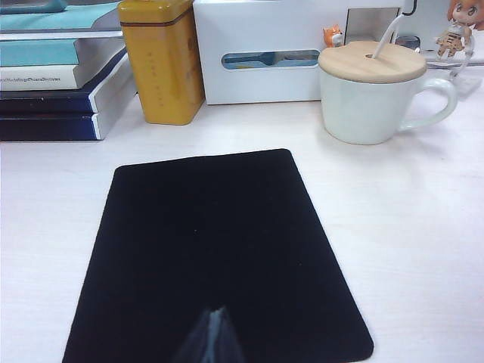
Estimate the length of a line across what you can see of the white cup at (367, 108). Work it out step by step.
Physical size ≈ 12.5 cm
Edges: (322, 105), (449, 114)
Size in pixels = √((449 - 322)² + (114 - 105)²) = 127 px
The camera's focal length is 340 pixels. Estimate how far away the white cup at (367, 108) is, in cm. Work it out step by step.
Depth = focal length · physical size / size in pixels = 340 · 12.5 / 127 = 33.5 cm
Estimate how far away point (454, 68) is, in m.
0.491
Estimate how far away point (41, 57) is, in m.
0.387
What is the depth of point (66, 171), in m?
0.356
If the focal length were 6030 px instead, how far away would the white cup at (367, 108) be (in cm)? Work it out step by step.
Depth = focal length · physical size / size in pixels = 6030 · 12.5 / 127 = 593.5 cm
